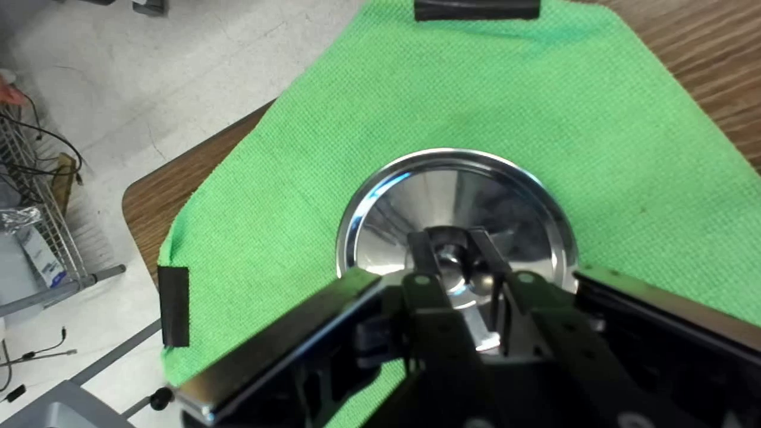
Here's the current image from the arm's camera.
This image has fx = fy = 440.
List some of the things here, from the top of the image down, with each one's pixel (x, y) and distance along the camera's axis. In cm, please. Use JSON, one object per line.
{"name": "metal wire rack", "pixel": [18, 151], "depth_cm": 122.9}
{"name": "green cloth", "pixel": [648, 188], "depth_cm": 17.3}
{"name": "black tape", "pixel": [173, 282], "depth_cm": 26.3}

